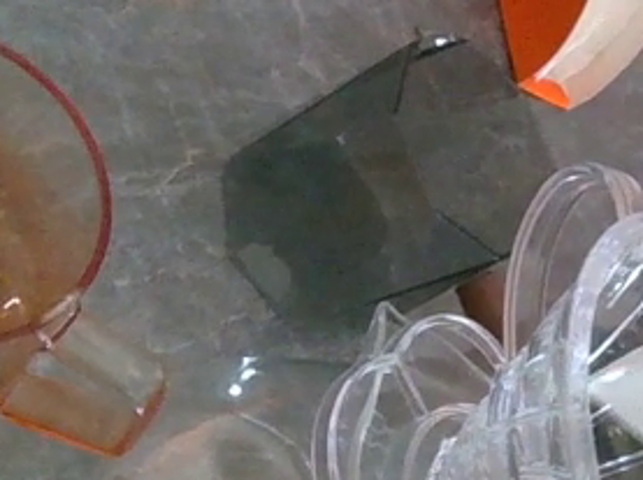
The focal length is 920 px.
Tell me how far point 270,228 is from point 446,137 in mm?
75

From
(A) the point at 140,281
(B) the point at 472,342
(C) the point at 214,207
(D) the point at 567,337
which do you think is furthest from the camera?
(C) the point at 214,207

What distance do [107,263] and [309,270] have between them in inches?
2.69

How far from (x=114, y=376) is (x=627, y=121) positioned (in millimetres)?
464

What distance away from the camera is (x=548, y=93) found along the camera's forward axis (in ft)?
1.74

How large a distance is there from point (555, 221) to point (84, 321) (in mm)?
116

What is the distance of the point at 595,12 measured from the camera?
0.47 metres

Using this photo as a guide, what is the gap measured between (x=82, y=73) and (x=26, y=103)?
0.10 m

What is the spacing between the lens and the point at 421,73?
30.7 centimetres

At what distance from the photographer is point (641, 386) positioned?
0.498ft

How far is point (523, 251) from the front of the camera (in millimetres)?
219

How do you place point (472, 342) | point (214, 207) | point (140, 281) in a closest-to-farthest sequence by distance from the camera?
point (472, 342) < point (140, 281) < point (214, 207)

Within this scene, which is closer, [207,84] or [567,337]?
[567,337]

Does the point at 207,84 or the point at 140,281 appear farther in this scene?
the point at 207,84

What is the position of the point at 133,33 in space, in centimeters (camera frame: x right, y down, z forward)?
(-6.9, -7.8, 35.8)

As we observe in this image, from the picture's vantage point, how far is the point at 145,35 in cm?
36.2

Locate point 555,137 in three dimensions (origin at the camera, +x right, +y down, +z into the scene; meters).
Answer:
(0.140, -0.061, 0.530)

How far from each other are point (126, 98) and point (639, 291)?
0.21m

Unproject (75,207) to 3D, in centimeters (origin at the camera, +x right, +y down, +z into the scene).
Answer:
(-6.3, -0.9, 25.3)

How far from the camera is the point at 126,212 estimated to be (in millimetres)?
332

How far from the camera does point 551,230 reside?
0.721 ft

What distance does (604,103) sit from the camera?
1.914 ft

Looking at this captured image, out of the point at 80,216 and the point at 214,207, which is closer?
the point at 80,216
